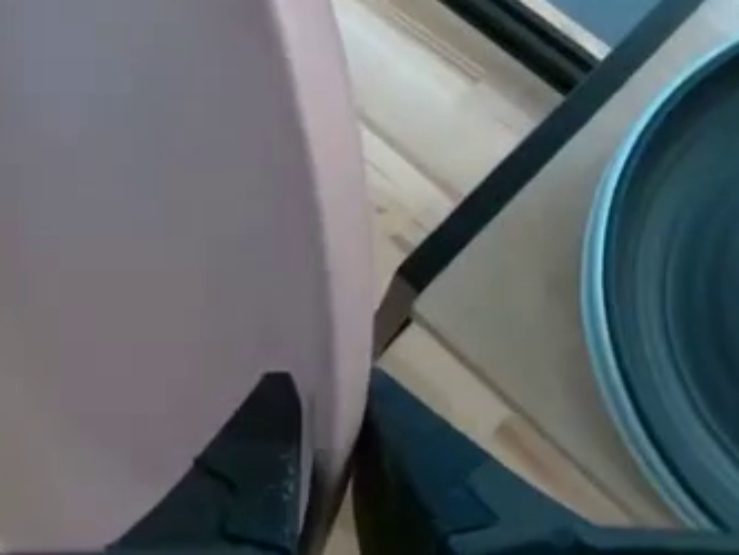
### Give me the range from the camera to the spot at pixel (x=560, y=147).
272 mm

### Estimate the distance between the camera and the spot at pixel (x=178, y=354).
129 mm

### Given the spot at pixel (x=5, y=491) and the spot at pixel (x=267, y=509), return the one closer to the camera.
the spot at pixel (x=267, y=509)

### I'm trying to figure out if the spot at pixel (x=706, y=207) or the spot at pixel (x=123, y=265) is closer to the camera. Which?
the spot at pixel (x=123, y=265)

